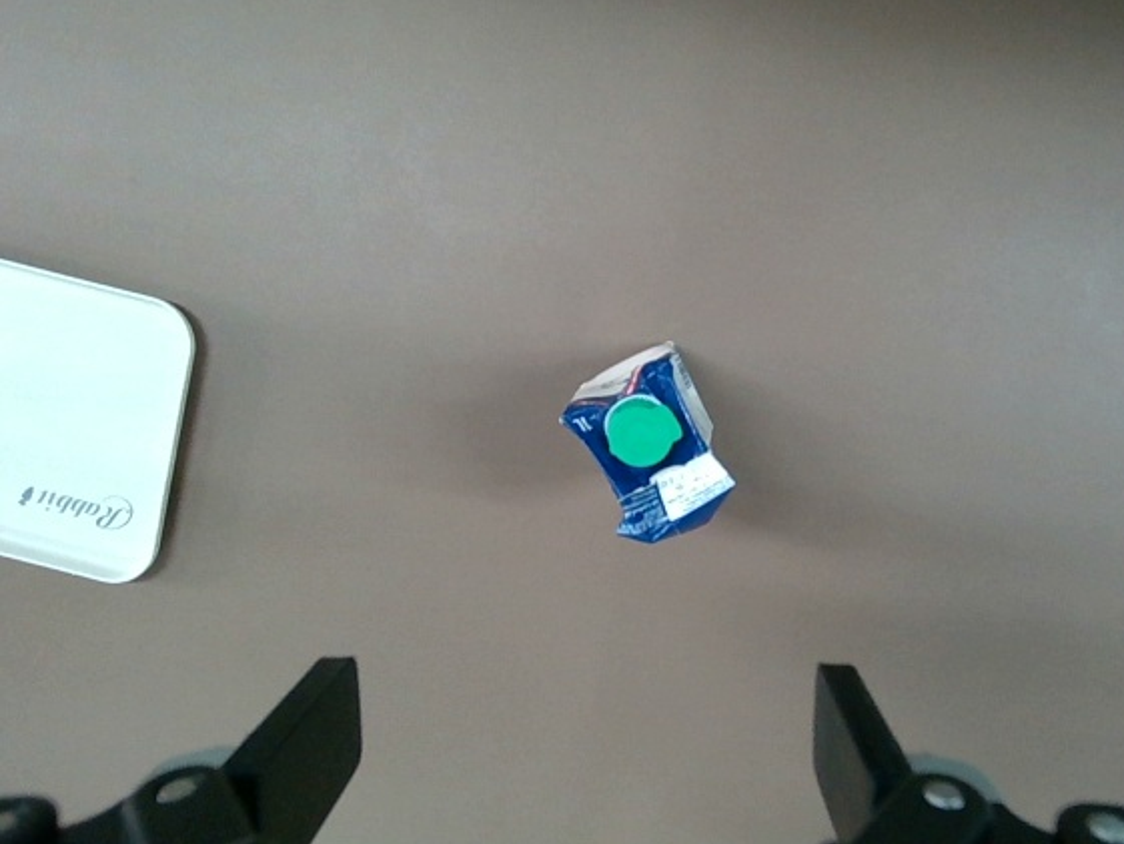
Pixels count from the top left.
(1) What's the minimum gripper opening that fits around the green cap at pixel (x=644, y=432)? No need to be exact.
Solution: 3 centimeters.
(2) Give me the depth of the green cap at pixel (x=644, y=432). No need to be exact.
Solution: 37 centimeters.
